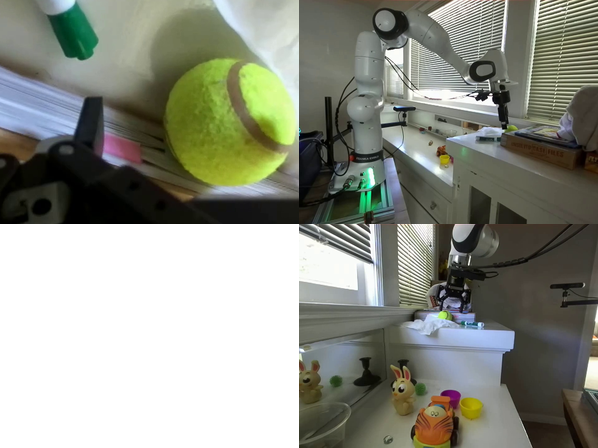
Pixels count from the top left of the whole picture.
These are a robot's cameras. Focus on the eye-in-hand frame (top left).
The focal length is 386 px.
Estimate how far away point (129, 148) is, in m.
0.20
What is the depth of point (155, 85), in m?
0.22
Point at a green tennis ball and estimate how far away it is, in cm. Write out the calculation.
Position in the image: (225, 121)
Edge pixels: (164, 121), (296, 121)
Size in the image = 296 - 164 = 132 px
True size ≈ 6.2 cm
Depth = focal length × true size / size in the image = 386 × 6.2 / 132 = 18.1 cm
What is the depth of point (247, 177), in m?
0.18
